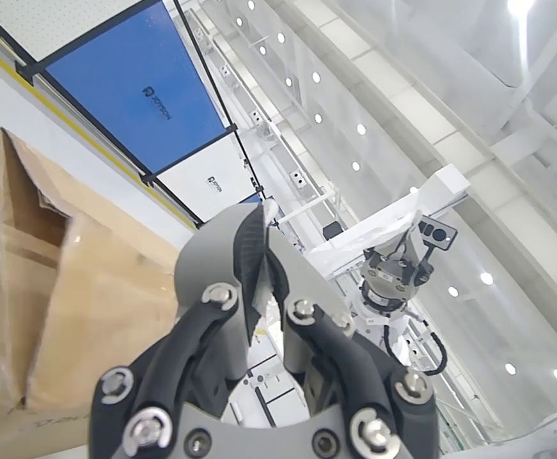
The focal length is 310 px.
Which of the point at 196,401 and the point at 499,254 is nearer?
the point at 196,401

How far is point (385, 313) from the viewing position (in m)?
0.430

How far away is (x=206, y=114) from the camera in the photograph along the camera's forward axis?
2888 millimetres

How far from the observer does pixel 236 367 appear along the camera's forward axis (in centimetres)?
9.4

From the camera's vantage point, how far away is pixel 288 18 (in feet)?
21.329

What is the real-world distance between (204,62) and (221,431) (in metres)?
2.846

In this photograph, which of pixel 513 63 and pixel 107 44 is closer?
pixel 107 44

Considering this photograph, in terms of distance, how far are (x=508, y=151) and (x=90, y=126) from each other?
5695mm

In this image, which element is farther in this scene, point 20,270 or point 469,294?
point 469,294

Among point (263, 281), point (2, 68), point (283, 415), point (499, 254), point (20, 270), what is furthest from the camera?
point (499, 254)

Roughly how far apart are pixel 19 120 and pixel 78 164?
0.451 metres

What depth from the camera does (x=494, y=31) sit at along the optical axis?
4.156 m

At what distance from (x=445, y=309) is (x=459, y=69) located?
461.4 cm

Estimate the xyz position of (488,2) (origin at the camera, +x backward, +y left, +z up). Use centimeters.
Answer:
(-399.7, -284.7, 309.0)

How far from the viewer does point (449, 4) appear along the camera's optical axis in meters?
4.418

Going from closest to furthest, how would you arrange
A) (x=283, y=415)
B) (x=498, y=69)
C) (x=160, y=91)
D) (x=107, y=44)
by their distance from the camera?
(x=107, y=44), (x=160, y=91), (x=283, y=415), (x=498, y=69)

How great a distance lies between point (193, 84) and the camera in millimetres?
2564

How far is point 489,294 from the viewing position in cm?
563.6

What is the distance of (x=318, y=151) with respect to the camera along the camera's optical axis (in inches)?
289.35

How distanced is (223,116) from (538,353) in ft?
21.222

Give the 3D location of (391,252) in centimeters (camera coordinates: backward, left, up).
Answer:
(-36.8, -13.3, -2.7)

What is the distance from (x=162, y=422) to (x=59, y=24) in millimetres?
2528

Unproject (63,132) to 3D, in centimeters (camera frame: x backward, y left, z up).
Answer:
(-198.2, 148.0, 67.4)
